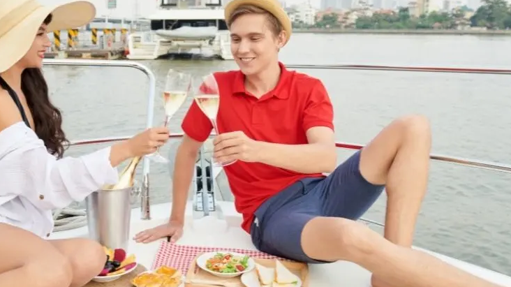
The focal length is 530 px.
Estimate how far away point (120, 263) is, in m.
1.724
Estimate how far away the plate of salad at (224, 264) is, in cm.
172.7
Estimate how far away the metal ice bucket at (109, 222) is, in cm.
190.9
